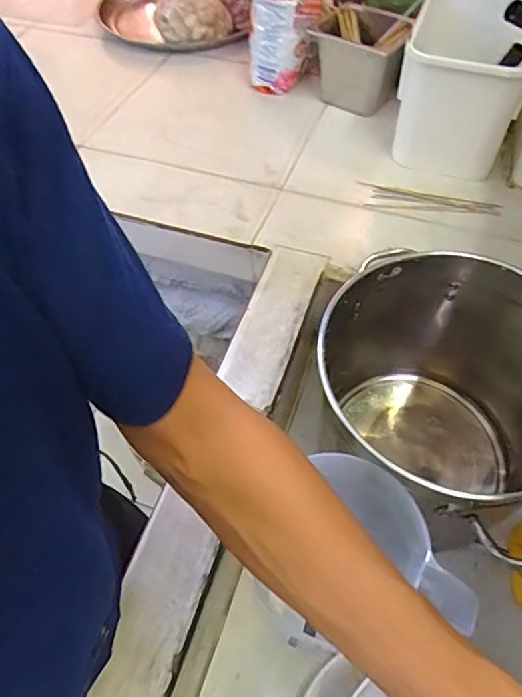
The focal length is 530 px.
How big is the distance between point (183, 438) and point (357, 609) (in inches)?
5.67

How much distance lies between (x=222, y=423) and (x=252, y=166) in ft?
2.393

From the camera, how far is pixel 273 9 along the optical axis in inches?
39.03

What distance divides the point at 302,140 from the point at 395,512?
0.749 m

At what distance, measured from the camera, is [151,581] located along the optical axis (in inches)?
21.86

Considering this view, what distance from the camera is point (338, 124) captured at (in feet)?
3.419

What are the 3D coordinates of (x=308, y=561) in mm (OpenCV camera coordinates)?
(29, 126, 330)

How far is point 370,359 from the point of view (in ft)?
3.025

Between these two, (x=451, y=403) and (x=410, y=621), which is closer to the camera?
(x=410, y=621)

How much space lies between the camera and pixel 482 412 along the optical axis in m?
0.882

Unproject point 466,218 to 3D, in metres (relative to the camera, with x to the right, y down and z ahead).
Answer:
(0.337, -0.215, 0.852)

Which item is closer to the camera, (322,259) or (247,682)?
(247,682)

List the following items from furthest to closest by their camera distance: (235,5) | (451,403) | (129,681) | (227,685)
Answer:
(235,5) → (451,403) → (227,685) → (129,681)

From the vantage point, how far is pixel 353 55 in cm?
96.6

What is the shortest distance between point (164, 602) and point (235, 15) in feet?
4.352

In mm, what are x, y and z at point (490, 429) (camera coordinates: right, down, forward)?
(370, 128, 867)

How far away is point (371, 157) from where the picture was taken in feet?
3.118

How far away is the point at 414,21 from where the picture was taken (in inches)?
38.77

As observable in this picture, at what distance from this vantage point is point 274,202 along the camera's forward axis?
0.889m

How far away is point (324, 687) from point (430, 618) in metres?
0.438

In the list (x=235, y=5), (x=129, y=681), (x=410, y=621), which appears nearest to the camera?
(x=410, y=621)

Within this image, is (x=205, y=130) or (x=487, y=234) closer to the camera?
(x=487, y=234)

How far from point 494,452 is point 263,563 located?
62.5 centimetres
